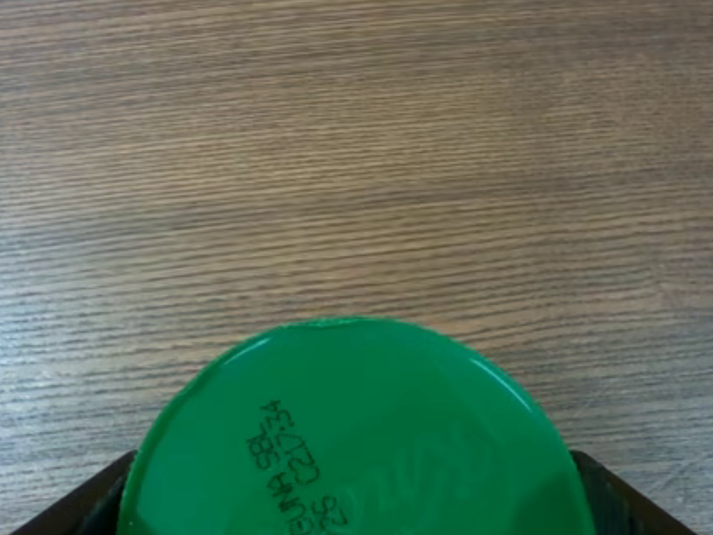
Question: In this picture, how far from the camera is pixel x=710, y=42?
Answer: about 21.3 centimeters

Question: In this picture, how far from the camera is pixel x=272, y=304?
Answer: about 18.2 centimeters

Question: Hey, which is nearer the camera, pixel x=645, y=155 or pixel x=661, y=446?
Answer: pixel x=661, y=446

Question: Can you tell how far pixel x=556, y=424 is from the camera?
Answer: about 17.1 centimeters

Question: How long would a straight line from pixel x=539, y=365 to pixel x=356, y=223 be?
Answer: about 7.4 centimeters

